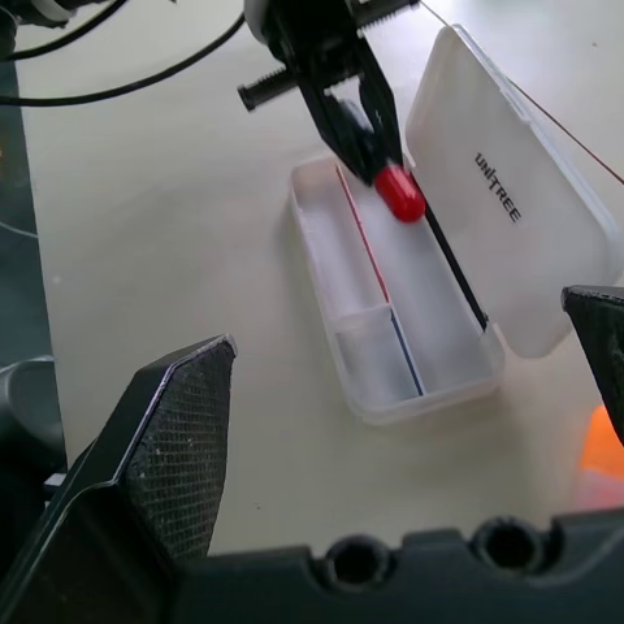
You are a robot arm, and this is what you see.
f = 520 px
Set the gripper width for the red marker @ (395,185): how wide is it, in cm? 1.9 cm.
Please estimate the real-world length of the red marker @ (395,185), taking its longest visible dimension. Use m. 0.032 m.
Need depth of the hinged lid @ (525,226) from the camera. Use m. 0.248 m.
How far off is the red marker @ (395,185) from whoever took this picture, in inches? 10.5 in.
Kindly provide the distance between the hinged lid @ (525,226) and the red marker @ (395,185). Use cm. 6.8 cm.
